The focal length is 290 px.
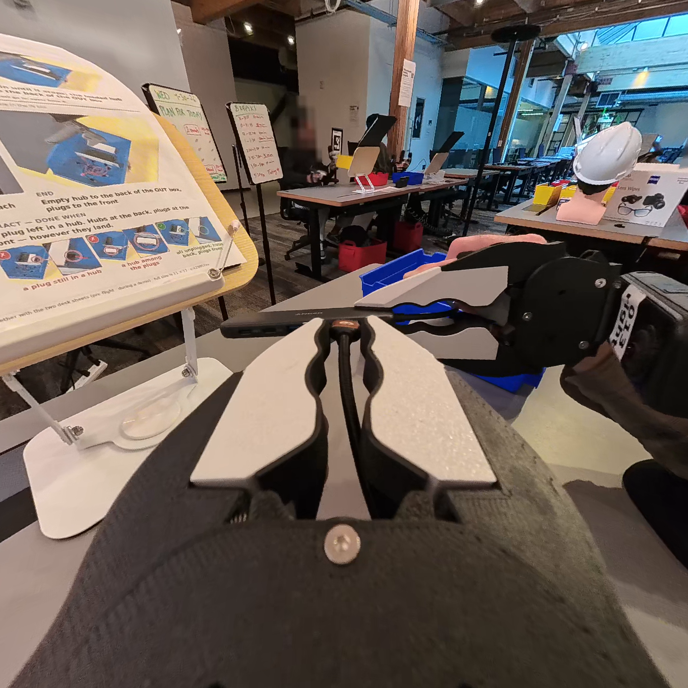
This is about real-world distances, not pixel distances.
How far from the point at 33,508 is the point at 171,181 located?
350mm

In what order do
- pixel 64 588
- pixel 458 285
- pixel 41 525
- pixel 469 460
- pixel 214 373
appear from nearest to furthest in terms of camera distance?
1. pixel 469 460
2. pixel 458 285
3. pixel 64 588
4. pixel 41 525
5. pixel 214 373

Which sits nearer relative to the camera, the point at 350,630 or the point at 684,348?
the point at 350,630

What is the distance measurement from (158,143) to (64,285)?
195mm

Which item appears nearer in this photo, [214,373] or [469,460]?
[469,460]

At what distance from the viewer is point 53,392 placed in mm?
1488

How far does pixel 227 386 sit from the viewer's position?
0.287 ft

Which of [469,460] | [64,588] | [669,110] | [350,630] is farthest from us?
[669,110]

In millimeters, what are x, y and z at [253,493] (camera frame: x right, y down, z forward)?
(-19, 32, 61)

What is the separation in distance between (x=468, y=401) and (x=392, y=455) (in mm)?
30

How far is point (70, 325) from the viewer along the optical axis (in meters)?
0.213

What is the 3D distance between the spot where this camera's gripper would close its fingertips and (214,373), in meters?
0.348

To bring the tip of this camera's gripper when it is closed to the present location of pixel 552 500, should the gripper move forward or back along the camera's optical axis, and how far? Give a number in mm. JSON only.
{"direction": "back", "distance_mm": 84}

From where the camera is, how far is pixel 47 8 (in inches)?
103.06

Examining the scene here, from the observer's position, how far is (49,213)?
242mm

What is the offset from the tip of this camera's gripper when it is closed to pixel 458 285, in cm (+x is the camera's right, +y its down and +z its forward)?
(7.4, -2.8, 4.6)

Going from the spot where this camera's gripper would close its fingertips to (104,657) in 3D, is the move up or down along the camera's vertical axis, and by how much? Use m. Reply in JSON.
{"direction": "down", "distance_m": 0.052}

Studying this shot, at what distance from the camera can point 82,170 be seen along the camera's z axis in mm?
266

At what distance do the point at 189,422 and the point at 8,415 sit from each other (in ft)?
6.685

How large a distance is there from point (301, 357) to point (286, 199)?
3.239m

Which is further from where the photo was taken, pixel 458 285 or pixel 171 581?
pixel 458 285

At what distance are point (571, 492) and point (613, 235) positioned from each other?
1478mm

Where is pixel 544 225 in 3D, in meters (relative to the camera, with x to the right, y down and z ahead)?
(0.965, -0.570, 1.390)

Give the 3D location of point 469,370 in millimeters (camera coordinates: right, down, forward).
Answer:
(91, 19, 209)

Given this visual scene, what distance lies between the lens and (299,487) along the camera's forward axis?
7.2 centimetres

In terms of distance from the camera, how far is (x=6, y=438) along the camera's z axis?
338 millimetres

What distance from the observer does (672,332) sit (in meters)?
0.111
